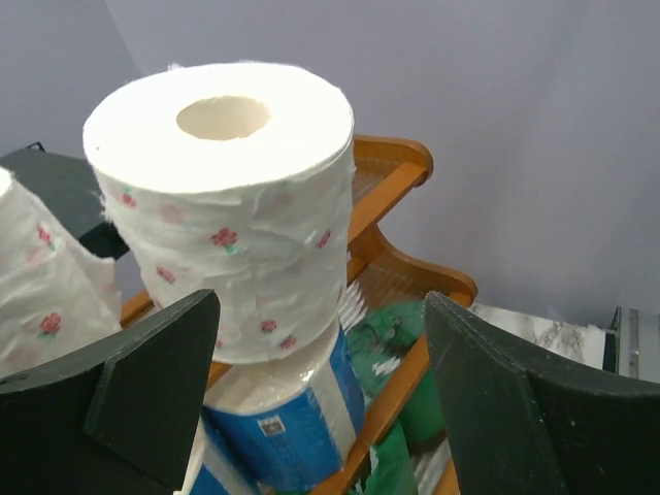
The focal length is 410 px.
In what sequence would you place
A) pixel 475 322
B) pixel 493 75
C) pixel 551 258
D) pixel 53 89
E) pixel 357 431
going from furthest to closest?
1. pixel 53 89
2. pixel 551 258
3. pixel 493 75
4. pixel 357 431
5. pixel 475 322

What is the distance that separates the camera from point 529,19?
15.06 inches

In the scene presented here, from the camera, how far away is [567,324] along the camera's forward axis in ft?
1.751

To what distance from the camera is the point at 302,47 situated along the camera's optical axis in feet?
1.707

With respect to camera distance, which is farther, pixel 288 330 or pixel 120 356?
pixel 288 330

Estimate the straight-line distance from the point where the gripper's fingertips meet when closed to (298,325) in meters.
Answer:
0.055

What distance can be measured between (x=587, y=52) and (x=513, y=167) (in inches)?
5.44

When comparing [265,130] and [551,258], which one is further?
[551,258]

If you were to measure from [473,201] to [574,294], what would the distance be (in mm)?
191

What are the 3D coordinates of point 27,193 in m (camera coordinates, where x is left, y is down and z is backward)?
(0.127, -0.025, -0.166)

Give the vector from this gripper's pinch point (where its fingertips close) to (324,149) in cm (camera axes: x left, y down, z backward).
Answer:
(-0.3, -5.7, -0.1)

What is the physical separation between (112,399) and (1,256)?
10.1 cm

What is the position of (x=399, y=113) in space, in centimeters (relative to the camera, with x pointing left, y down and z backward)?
(-8.5, -17.5, -51.0)

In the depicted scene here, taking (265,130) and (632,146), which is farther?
(632,146)

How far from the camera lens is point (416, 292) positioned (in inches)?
17.38

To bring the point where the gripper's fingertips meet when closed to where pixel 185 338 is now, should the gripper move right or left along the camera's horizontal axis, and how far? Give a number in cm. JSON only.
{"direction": "left", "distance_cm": 3.7}

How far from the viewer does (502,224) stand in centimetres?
53.4

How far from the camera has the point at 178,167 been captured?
141 mm

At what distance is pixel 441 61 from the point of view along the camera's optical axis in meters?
0.446

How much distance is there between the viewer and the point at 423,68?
0.461 metres

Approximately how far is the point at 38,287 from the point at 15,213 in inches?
1.15

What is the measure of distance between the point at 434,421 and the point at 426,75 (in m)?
0.377

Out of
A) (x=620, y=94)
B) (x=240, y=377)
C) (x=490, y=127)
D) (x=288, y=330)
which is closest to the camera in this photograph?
(x=288, y=330)

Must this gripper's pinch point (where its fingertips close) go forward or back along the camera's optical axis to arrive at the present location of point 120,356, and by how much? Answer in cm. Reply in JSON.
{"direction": "back", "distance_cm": 6.2}

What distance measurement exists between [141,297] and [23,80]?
1.560ft

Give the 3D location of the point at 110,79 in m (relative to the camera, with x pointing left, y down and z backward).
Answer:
(0.357, -0.277, -0.643)

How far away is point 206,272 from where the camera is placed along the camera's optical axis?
0.160 metres
